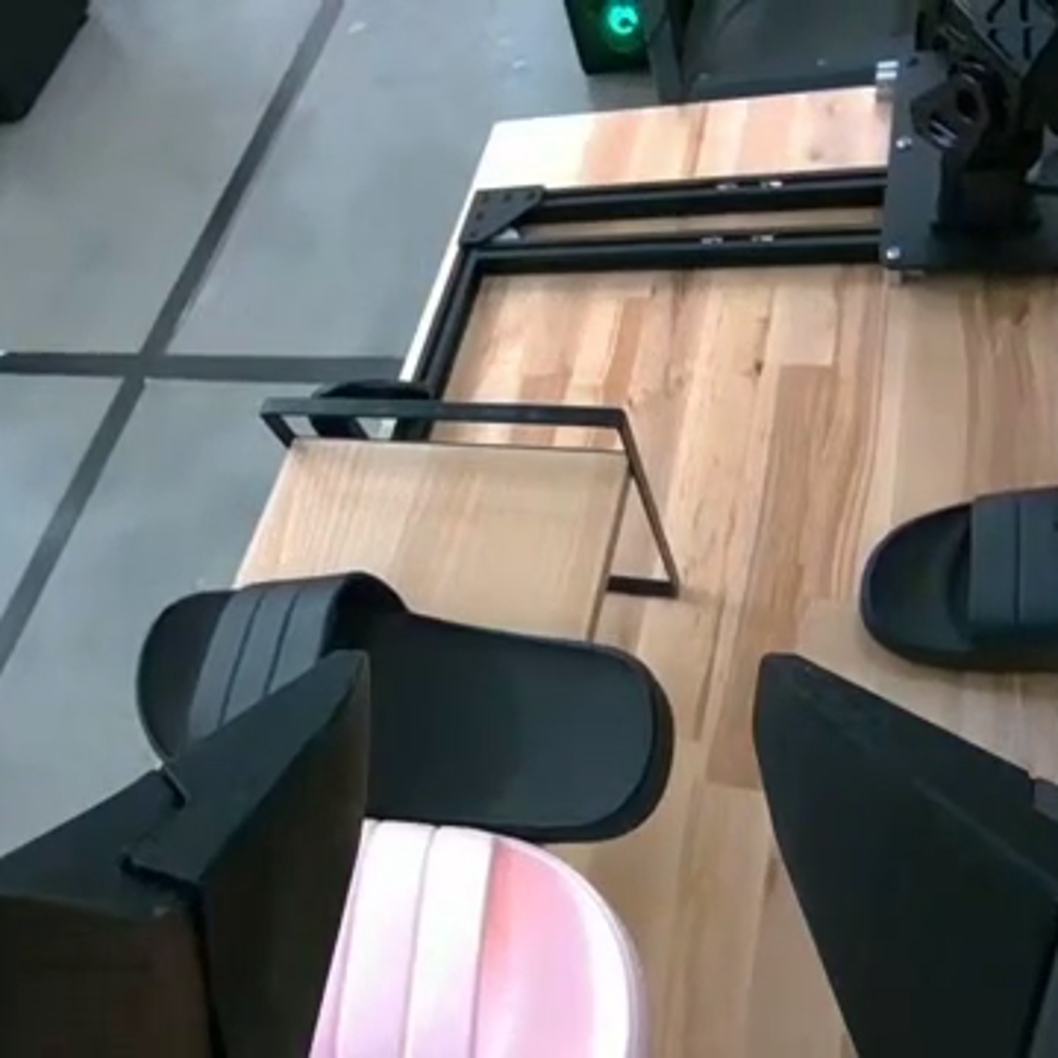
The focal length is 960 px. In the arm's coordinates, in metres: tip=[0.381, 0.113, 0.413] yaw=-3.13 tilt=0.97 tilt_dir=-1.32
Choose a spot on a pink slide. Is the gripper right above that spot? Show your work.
Pink slide: at (459, 941)
Going straight down, the gripper lands at: (814, 1049)
Error right in the image ≈ -0.102 m
Error up in the image ≈ 0.018 m
Image right, in the arm's axes = (cos(yaw), sin(yaw)) = (cos(-3.13), sin(-3.13)) = (-1.000, -0.012)
Image up, in the arm's axes = (-sin(yaw), cos(yaw)) = (0.012, -1.000)
Move = error right × image right + error up × image up = -0.102 × (-1.000, -0.012) + 0.018 × (0.012, -1.000) = (0.102, -0.017) m
Goal = tip + move = (0.381, 0.113) + (0.102, -0.017) = (0.483, 0.096) m
Distance to move = √(0.102² + (-0.017)²) = 0.103 m
Lined up (within 0.02 m)? 0.103 ≥ 0.02, so no
